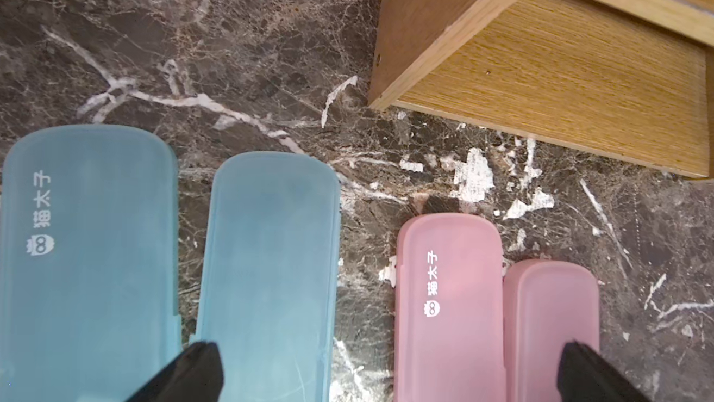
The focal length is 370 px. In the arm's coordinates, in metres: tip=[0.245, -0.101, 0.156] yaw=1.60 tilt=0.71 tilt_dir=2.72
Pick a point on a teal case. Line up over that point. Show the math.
Teal case: pixel (271, 249)
Going straight down, the gripper lands at: (310, 280)
Offset right in the image ≈ -0.023 m
Offset up in the image ≈ 0.017 m
Image right, in the arm's axes = (cos(yaw), sin(yaw)) = (cos(1.60), sin(1.60)) = (-0.029, 1.000)
Image up, in the arm's axes = (-sin(yaw), cos(yaw)) = (-1.000, -0.029)
Move = offset right × image right + offset up × image up = -0.023 × (-0.029, 1.000) + 0.017 × (-1.000, -0.029) = (-0.016, -0.023) m
Target = tip + move = (0.245, -0.101) + (-0.016, -0.023) = (0.229, -0.124) m
Length of the move = √((-0.016)² + (-0.023)²) = 0.028 m
Lined up to begin with (within 0.02 m)? 0.028 ≥ 0.02, so no
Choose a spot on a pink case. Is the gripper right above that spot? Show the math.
Pink case: pixel (449, 395)
Going straight down, the gripper lands at: (310, 280)
Offset right in the image ≈ 0.089 m
Offset up in the image ≈ -0.071 m
Image right, in the arm's axes = (cos(yaw), sin(yaw)) = (cos(1.60), sin(1.60)) = (-0.029, 1.000)
Image up, in the arm's axes = (-sin(yaw), cos(yaw)) = (-1.000, -0.029)
Move = offset right × image right + offset up × image up = 0.089 × (-0.029, 1.000) + (-0.071) × (-1.000, -0.029) = (0.068, 0.091) m
Target = tip + move = (0.245, -0.101) + (0.068, 0.091) = (0.313, -0.010) m
Length of the move = √(0.068² + 0.091²) = 0.114 m
Lined up (within 0.02 m)? 0.114 ≥ 0.02, so no
